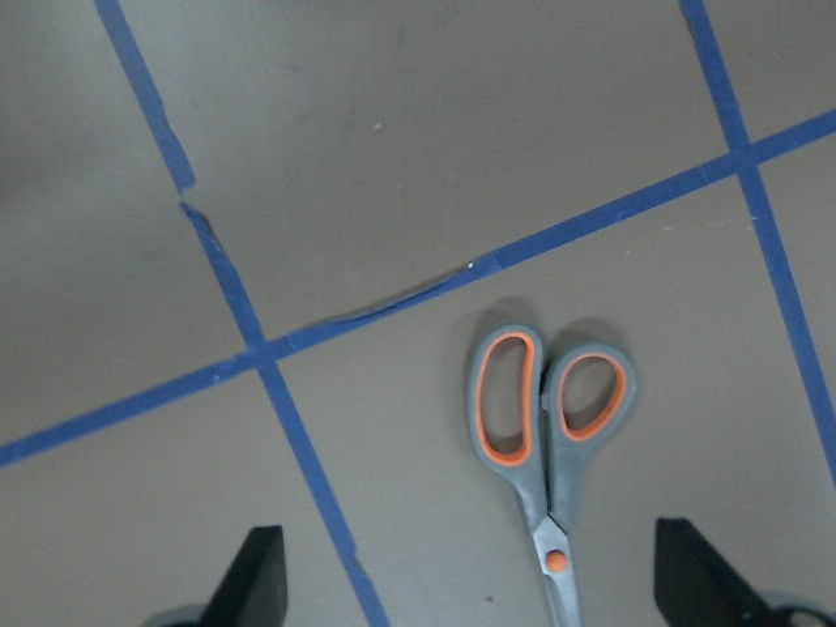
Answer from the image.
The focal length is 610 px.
Does the scissors lie closer than 0.08 m to the tips of the claw? Yes or no?

no

